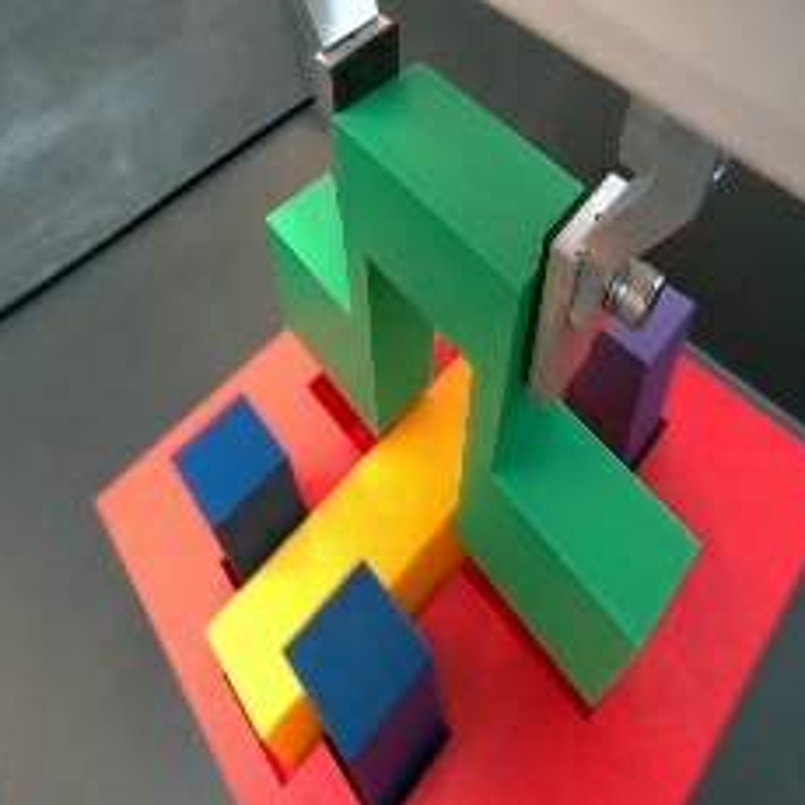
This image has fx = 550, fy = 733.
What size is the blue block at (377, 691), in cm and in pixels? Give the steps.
Actual span ≈ 6.1 cm
Edges: (331, 600), (419, 772)
Span in the image = √((419 − 331)² + (772 − 600)²) = 193 px
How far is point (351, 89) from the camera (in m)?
0.14
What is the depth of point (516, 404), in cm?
14.7
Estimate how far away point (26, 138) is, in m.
0.40
